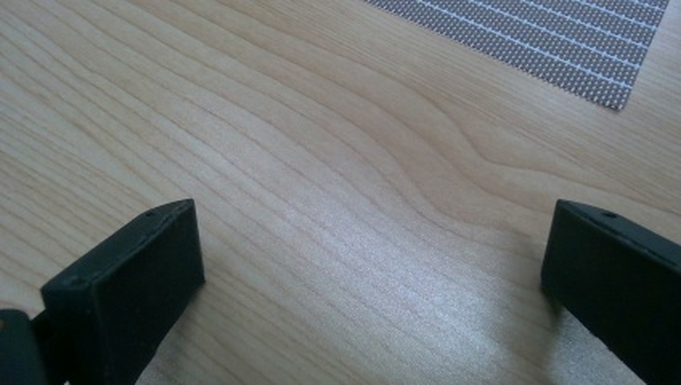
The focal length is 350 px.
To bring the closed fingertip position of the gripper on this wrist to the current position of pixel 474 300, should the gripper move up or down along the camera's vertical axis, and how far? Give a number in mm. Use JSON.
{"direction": "down", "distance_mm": 23}

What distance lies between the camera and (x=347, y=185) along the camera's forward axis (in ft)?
0.36

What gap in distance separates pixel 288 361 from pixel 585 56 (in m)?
0.15

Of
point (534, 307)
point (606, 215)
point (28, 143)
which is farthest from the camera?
point (28, 143)

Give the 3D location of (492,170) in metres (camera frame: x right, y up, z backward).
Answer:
(0.049, 0.007, -0.111)

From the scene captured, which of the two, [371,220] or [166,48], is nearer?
[371,220]

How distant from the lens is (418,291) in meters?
0.10

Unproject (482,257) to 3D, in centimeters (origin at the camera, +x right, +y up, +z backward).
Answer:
(4.1, -1.9, -9.9)

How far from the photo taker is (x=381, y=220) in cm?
10.4

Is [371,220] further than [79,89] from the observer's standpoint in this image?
No

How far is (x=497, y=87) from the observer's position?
0.13 m

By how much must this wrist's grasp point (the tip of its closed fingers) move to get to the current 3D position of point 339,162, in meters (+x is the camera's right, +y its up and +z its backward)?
(-0.009, 0.016, 0.000)

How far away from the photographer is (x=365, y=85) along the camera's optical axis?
0.416 ft

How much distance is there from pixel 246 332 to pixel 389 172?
0.204ft

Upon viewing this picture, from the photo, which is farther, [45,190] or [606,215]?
[45,190]

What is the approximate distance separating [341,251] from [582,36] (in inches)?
5.13

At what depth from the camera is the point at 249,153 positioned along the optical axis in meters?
0.11

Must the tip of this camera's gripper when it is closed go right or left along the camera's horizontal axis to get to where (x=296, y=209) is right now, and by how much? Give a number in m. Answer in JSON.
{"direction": "left", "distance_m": 0.022}

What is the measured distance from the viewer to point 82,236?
0.10 meters

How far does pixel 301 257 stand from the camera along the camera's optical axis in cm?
9.9

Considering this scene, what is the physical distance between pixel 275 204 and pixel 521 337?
0.08 metres

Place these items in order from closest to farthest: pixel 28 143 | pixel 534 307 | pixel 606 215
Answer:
pixel 606 215 < pixel 534 307 < pixel 28 143

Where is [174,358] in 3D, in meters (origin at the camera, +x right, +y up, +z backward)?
(-0.042, -0.042, -0.087)

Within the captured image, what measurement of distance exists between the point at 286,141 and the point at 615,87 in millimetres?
121

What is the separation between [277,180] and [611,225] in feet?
0.28

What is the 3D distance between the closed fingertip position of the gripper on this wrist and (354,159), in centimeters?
1.8

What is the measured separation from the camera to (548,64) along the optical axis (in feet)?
0.43
